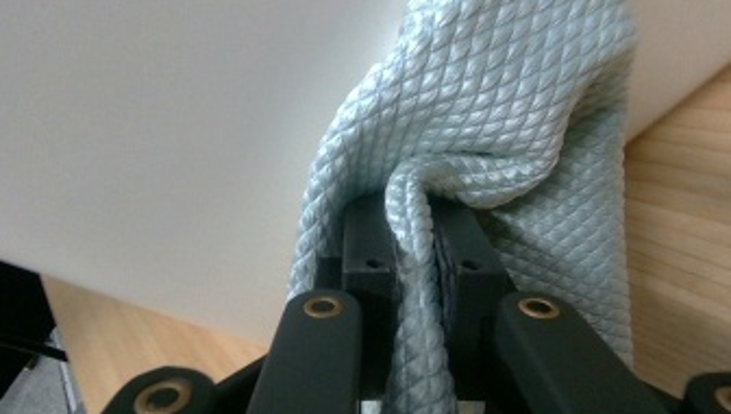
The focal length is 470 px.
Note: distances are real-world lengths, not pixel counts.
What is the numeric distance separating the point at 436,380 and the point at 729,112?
0.123 m

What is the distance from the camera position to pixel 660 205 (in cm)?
13.4

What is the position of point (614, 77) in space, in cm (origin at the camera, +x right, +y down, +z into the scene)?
(5.1, -2.7, 9.8)

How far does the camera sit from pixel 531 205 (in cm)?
10.3

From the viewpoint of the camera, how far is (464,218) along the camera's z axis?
0.306 feet

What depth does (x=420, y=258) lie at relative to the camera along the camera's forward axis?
0.085m

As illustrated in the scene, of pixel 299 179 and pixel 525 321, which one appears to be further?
pixel 299 179

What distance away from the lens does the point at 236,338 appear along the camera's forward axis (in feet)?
0.683

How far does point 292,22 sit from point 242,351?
151mm

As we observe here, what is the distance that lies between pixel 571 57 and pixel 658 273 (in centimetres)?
7.0

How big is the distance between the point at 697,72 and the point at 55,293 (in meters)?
0.400

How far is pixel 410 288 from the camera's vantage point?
0.267 ft

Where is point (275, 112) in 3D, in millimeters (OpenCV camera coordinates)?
(-23, -25, 123)

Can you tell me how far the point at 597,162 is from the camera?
10.4cm

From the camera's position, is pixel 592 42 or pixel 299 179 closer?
pixel 592 42

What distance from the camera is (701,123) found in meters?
0.138

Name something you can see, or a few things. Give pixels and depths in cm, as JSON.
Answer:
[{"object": "cloth", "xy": [505, 105], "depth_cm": 9.1}]
